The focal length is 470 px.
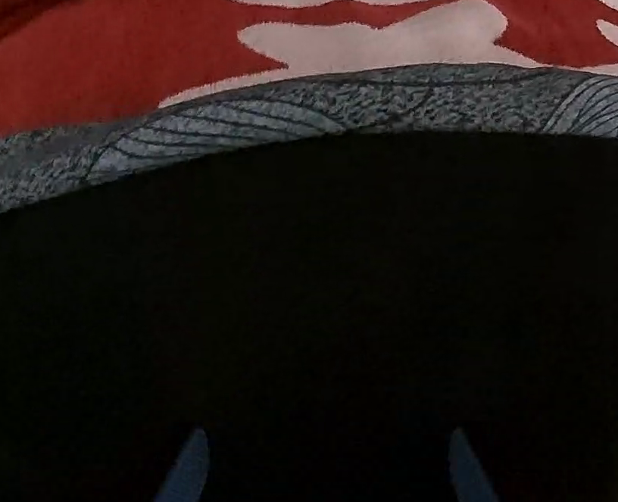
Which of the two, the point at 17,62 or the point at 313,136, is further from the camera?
the point at 17,62

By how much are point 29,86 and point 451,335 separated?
0.739 ft

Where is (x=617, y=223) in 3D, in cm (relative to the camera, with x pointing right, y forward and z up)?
(11.9, 15.3, 1.4)

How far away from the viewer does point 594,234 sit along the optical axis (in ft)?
0.495

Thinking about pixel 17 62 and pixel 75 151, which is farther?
pixel 17 62

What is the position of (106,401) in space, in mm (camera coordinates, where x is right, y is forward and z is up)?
(-66, 135, -47)

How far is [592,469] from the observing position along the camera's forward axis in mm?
120

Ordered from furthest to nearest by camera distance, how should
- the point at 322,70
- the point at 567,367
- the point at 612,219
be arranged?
the point at 322,70
the point at 612,219
the point at 567,367

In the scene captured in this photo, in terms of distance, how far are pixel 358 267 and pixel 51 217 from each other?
0.114 meters

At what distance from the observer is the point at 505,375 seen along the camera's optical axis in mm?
133

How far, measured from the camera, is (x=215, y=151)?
0.162 metres

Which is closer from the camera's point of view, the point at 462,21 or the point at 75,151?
the point at 75,151

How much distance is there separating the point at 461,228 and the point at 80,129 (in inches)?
5.52

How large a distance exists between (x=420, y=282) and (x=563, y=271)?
5.3 cm

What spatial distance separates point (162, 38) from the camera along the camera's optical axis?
7.95 inches

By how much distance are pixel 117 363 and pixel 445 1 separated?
215 mm

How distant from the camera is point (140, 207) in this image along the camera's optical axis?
157 mm

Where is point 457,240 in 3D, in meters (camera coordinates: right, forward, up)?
(0.049, 0.150, 0.004)

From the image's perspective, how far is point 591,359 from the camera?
0.134 metres

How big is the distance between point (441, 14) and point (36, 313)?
0.215 meters

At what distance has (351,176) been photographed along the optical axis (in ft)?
0.523

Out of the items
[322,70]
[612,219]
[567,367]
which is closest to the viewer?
[567,367]

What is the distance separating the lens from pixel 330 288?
0.146 m
